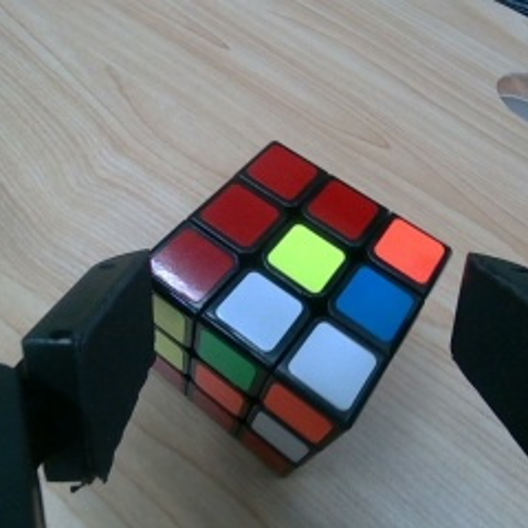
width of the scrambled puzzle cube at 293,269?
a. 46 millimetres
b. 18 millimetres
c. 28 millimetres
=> a
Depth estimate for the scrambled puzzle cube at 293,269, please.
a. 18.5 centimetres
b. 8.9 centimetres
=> b
